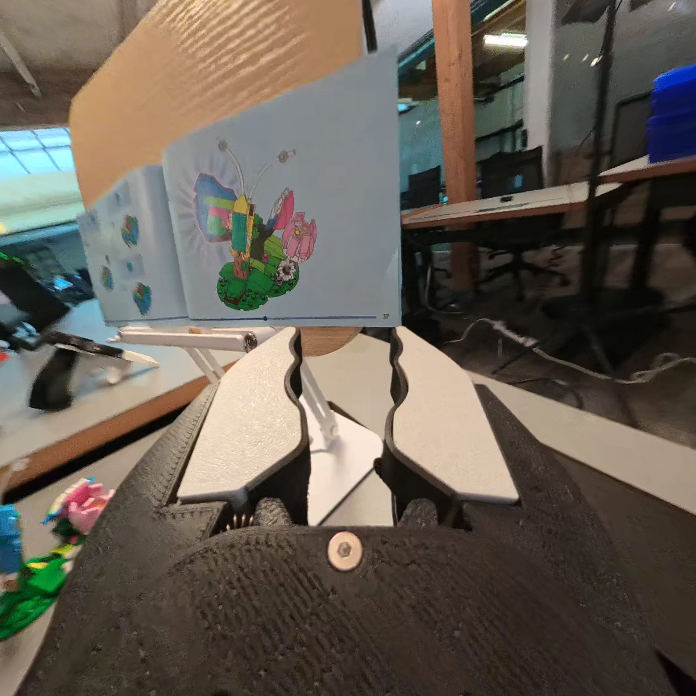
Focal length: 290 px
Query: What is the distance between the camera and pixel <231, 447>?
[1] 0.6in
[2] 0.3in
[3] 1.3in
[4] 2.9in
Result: 4
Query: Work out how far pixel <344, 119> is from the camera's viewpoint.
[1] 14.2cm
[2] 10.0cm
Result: 1
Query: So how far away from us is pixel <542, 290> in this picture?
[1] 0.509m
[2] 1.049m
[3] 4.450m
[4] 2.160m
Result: 4
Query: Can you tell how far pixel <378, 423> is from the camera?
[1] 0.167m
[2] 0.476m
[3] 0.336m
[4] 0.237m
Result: 3
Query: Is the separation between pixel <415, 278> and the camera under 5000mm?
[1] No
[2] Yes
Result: 2
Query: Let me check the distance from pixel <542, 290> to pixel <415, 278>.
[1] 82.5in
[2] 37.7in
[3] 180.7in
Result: 2
